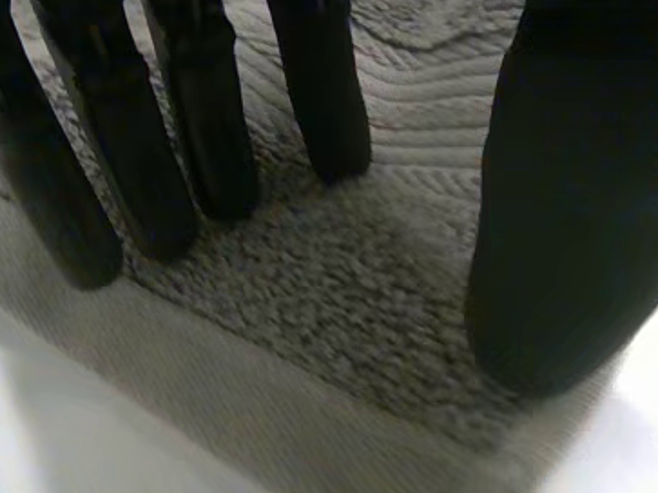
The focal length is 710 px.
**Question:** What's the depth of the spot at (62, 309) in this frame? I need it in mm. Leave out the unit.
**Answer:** 162

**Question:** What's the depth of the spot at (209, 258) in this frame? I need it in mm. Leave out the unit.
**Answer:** 166

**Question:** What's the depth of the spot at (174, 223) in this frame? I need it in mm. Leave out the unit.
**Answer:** 160

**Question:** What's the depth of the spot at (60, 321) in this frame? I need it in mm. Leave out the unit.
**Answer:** 159

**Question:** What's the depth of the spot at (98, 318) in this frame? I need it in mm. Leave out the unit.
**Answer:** 158

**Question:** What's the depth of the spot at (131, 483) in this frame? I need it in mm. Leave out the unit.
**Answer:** 127

